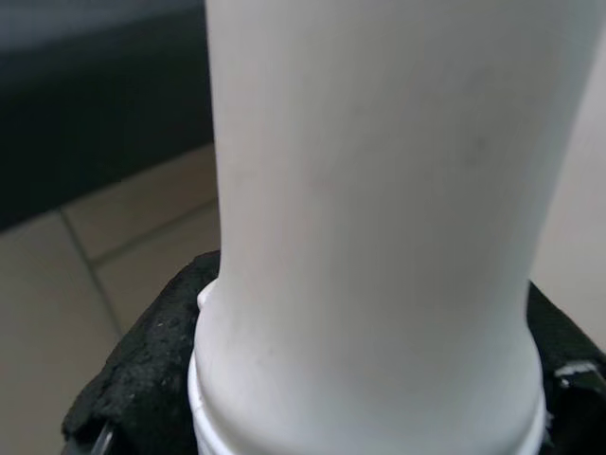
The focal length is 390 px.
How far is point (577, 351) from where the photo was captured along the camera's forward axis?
0.06 metres

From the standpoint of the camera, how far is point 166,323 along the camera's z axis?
0.213 ft

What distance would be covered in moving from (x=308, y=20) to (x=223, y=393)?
0.172 ft

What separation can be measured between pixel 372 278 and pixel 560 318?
36 mm

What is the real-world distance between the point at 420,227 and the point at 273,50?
0.102ft

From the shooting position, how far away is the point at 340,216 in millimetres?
55

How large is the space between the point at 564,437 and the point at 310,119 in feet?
0.20

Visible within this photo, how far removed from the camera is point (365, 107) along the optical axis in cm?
4.9

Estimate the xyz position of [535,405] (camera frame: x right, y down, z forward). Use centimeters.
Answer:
(3.5, 2.8, 6.1)

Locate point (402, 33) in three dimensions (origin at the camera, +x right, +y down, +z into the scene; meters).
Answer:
(0.011, -0.023, 0.045)

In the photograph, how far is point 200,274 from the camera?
78 millimetres

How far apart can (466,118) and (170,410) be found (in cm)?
5.8

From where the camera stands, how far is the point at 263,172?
58mm

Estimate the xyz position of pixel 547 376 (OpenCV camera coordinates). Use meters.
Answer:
(0.037, 0.023, 0.060)

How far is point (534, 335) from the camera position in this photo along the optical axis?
0.07m

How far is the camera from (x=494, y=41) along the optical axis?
4.3 cm

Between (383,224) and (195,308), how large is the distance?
0.04m

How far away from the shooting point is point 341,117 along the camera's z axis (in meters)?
0.05
